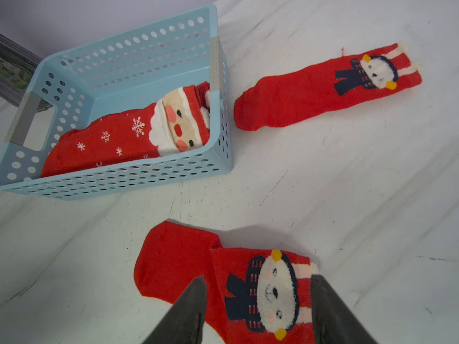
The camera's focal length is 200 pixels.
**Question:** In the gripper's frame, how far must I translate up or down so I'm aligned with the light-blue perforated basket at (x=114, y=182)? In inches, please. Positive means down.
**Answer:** 1.4

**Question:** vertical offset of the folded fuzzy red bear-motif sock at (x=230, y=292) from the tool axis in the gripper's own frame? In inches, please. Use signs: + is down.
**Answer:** 3.9

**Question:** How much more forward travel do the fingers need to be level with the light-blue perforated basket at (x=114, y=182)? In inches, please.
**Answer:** 6.3

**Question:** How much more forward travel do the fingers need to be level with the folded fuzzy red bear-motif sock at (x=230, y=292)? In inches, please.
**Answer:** 2.6

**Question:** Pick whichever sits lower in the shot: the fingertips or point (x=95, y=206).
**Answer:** the fingertips

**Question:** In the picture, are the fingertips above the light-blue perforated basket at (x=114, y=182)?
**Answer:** no

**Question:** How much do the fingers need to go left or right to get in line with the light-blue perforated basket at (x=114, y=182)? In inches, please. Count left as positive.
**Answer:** 7.2

